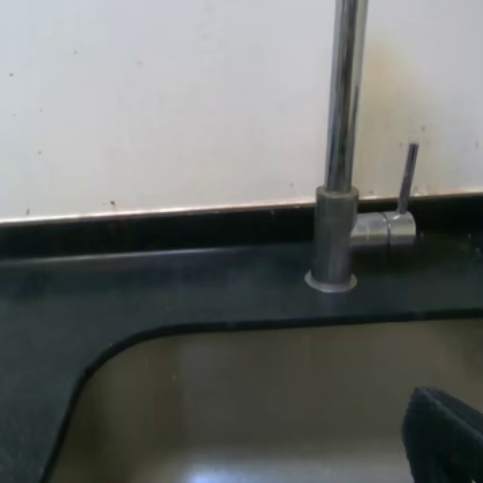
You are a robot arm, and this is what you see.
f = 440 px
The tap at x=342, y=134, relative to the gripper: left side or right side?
From what I can see, right.
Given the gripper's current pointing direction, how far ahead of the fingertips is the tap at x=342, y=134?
Looks like 0.297 metres.
